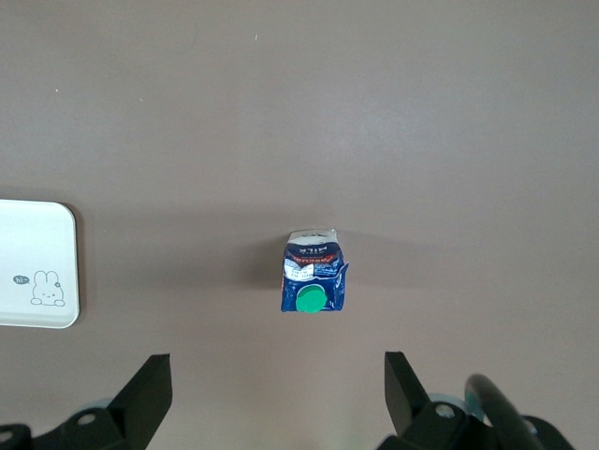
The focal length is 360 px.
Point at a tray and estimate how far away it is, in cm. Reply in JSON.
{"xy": [33, 267], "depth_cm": 61.0}
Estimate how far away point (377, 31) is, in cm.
53.5
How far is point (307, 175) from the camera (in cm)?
57.4
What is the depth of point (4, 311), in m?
0.626
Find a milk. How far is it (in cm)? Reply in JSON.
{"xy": [316, 281], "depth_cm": 40.4}
